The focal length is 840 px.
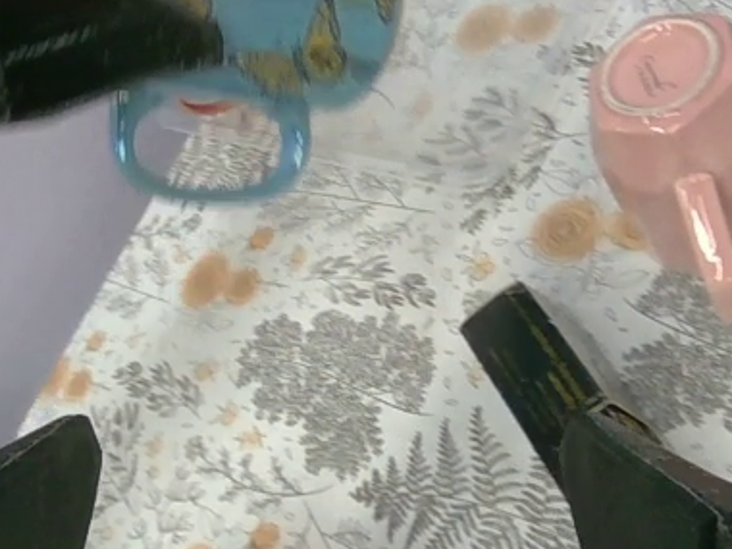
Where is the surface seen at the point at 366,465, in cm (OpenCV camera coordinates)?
(0.0, 10.9, 47.1)

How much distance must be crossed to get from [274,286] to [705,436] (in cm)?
30.4

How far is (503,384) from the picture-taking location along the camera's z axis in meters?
0.394

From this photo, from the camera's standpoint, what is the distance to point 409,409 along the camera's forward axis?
1.549ft

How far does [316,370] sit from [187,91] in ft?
0.851

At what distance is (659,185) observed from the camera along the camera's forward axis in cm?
35.3

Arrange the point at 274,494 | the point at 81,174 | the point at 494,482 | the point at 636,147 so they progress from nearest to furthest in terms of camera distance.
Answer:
the point at 636,147 → the point at 494,482 → the point at 274,494 → the point at 81,174

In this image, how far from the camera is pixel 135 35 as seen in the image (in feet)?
0.887

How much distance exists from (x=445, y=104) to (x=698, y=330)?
0.240 m

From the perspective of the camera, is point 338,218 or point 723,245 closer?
point 723,245

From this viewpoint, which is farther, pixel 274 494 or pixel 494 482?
pixel 274 494

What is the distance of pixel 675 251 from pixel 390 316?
176mm

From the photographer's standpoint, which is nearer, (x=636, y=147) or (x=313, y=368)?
(x=636, y=147)

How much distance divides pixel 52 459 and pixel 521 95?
45.5 centimetres

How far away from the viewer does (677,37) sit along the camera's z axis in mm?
350

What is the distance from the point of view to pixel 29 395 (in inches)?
28.55

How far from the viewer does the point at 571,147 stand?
493 millimetres

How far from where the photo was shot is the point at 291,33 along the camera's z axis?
0.304 meters

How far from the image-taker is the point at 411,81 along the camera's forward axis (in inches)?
23.40

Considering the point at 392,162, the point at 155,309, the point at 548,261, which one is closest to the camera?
the point at 548,261

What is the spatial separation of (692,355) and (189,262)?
38.4 centimetres

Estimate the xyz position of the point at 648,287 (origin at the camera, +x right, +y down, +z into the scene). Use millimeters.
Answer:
(142, 7, 427)

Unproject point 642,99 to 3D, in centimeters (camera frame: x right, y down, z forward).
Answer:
(11.1, -7.0, 34.7)
